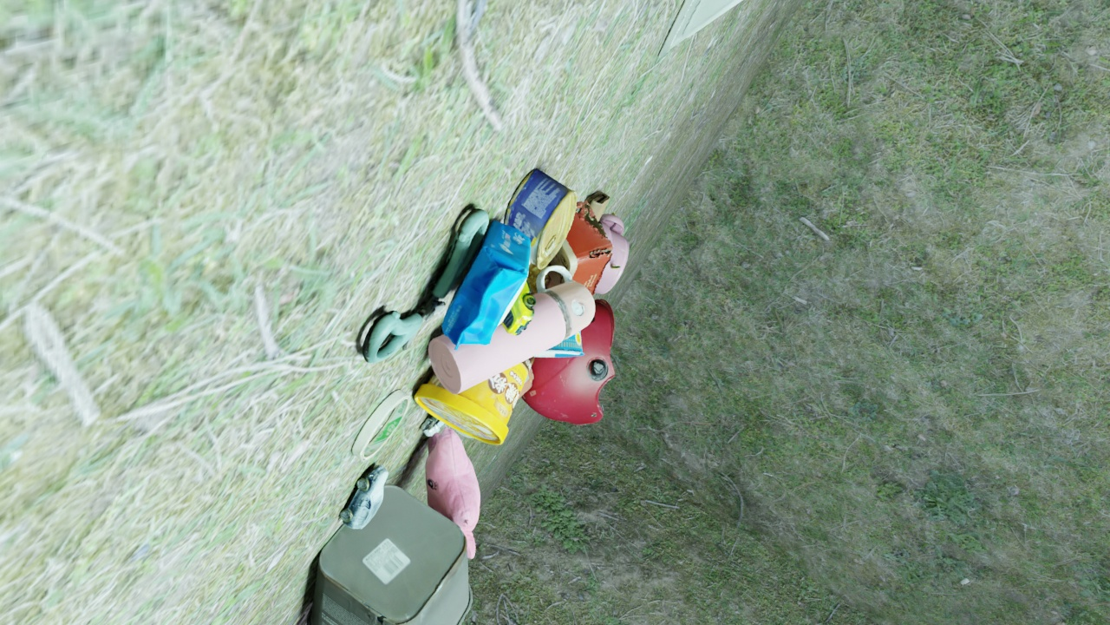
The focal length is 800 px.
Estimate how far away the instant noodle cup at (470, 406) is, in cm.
96.2
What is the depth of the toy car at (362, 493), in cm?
97.6
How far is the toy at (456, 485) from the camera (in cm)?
114.4
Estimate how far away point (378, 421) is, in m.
0.857
